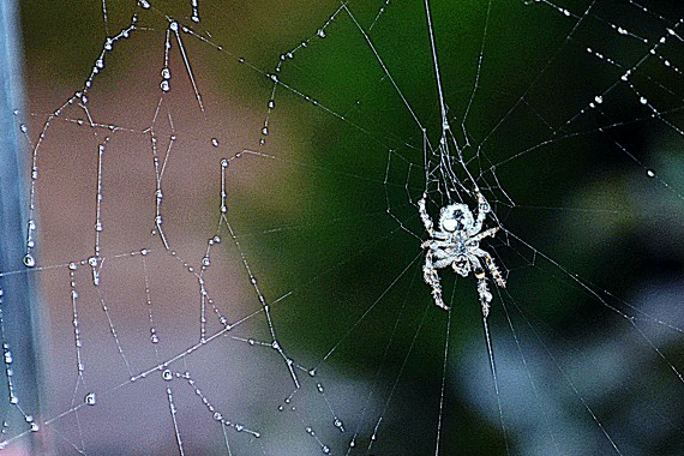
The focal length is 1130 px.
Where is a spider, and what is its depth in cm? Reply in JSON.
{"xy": [459, 247], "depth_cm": 18.2}
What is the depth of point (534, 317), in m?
0.186
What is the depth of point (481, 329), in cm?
18.7
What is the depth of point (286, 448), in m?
0.184
